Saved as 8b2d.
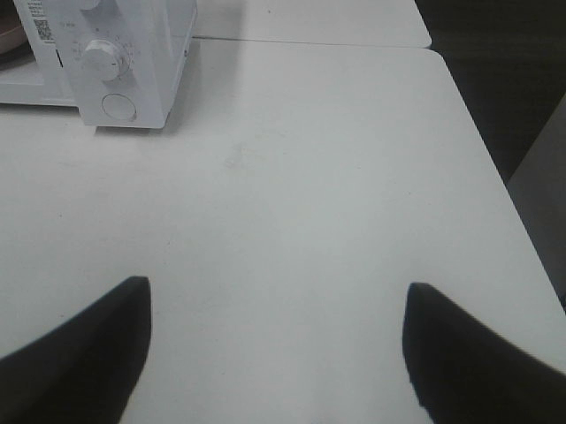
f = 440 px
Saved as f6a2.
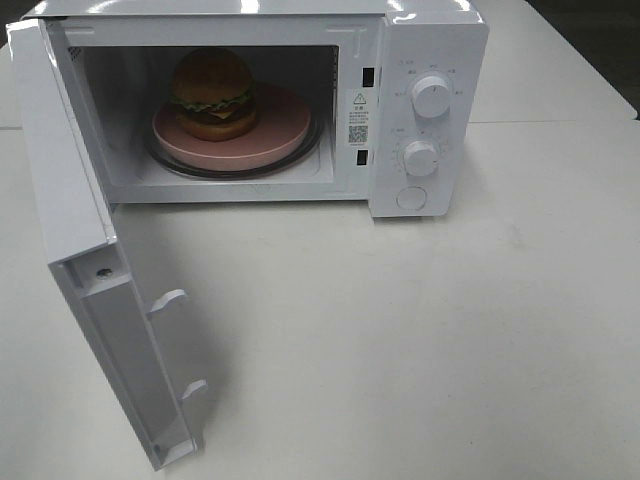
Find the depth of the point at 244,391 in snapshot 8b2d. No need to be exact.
approx. 34 cm
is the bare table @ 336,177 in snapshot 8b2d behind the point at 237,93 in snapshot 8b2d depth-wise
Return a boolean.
false
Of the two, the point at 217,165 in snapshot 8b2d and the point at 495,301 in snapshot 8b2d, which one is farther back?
the point at 217,165 in snapshot 8b2d
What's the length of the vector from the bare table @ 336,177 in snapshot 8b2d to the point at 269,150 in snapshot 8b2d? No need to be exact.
approx. 9 cm
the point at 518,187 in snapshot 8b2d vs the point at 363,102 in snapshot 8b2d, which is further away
the point at 518,187 in snapshot 8b2d
